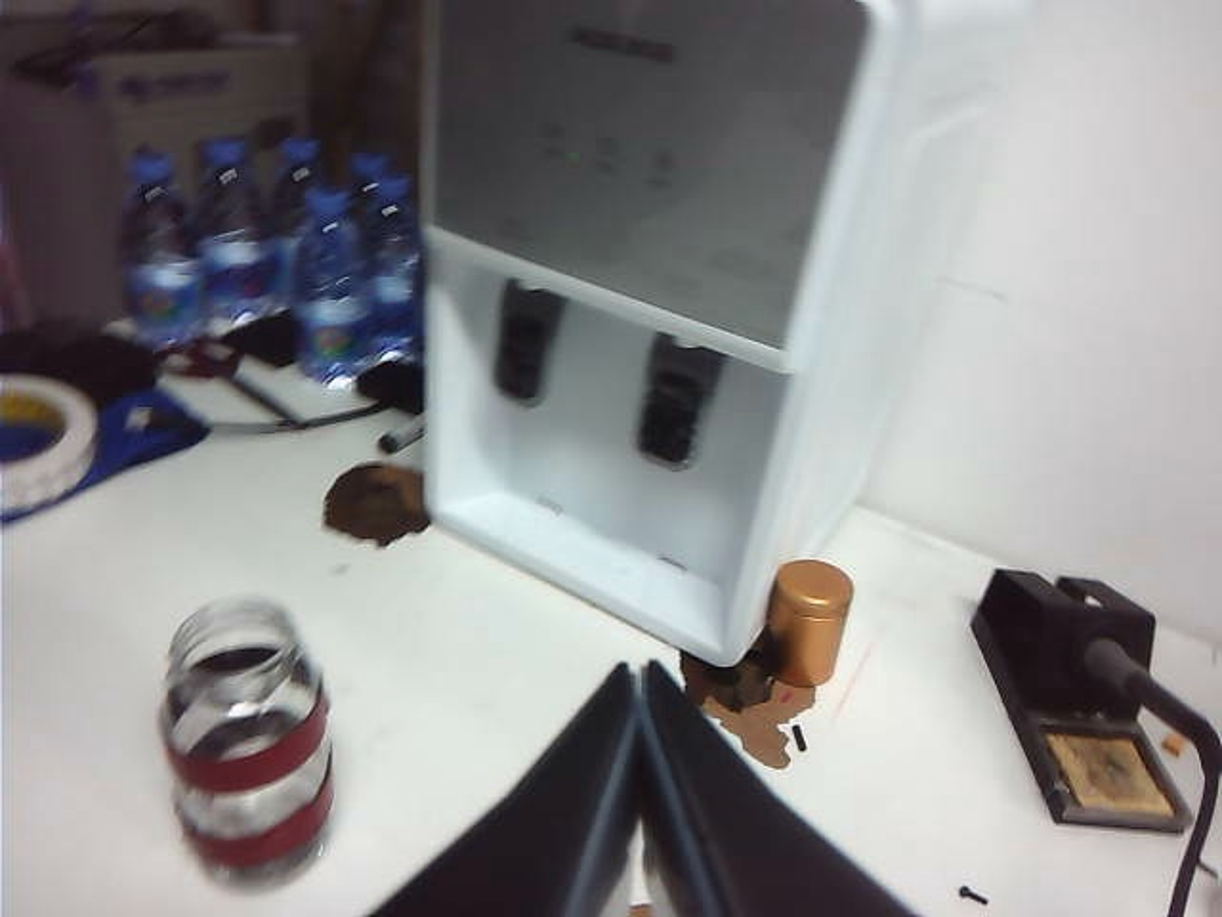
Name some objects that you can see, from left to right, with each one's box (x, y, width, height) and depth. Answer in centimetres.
tape roll: [0, 374, 97, 140], 62.7 cm
plastic water bottle: [120, 151, 84, 197], 80.0 cm
glass jar: [160, 598, 172, 283], 35.1 cm
plastic water bottle: [195, 138, 78, 187], 84.2 cm
plastic water bottle: [271, 138, 50, 170], 86.9 cm
plastic water bottle: [294, 185, 78, 201], 78.0 cm
plastic water bottle: [349, 151, 41, 90], 82.6 cm
plastic water bottle: [369, 176, 53, 183], 82.4 cm
white water dispenser: [424, 0, 601, 665], 43.1 cm
orange cylindrical container: [768, 560, 85, 126], 52.8 cm

